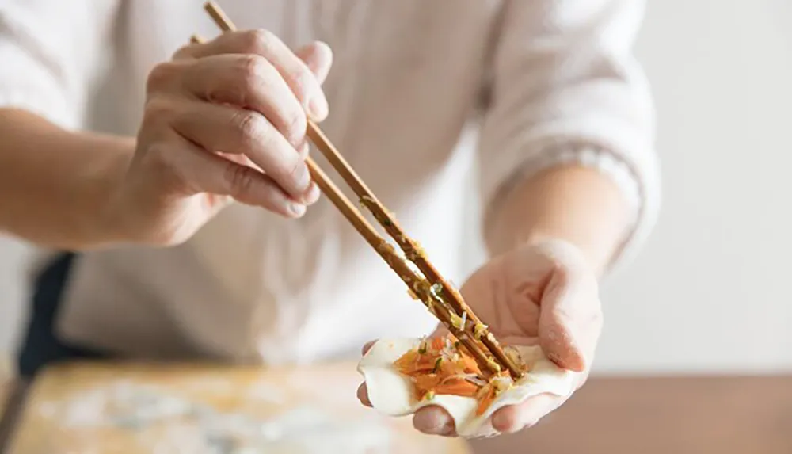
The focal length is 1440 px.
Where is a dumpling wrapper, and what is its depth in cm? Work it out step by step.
Position in the image: (457, 406)
Endpoints: (363, 379), (573, 391)
Size in the image = sqrt((573 - 363)^2 + (391 - 379)^2) = 210 px
Actual size ≈ 9.1 cm
Distance from the camera = focal length * actual size / size in the image = 1440 * 9.1 / 210 = 62.4 cm
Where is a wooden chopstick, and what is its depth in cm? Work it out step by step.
Position in the image: (390, 256)
Endpoints: (192, 37), (492, 370)
Size in the image = sqrt((492 - 192)^2 + (370 - 37)^2) = 448 px
Actual size ≈ 19.9 cm
Distance from the camera = focal length * actual size / size in the image = 1440 * 19.9 / 448 = 64.0 cm
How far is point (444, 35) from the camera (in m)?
0.872
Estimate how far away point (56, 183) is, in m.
0.755
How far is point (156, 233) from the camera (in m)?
0.718
